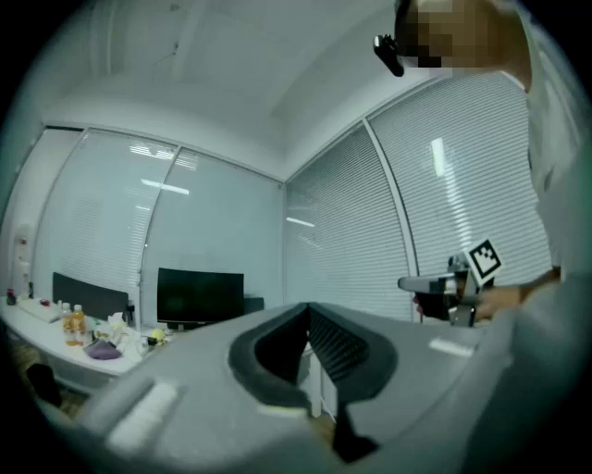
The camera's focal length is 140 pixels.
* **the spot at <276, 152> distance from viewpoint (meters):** 1.73
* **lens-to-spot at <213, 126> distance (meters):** 1.21
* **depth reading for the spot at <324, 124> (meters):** 1.25
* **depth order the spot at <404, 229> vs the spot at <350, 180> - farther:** spot at <350, 180>
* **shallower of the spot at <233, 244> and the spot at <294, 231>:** spot at <233, 244>
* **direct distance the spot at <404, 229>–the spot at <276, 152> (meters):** 1.80
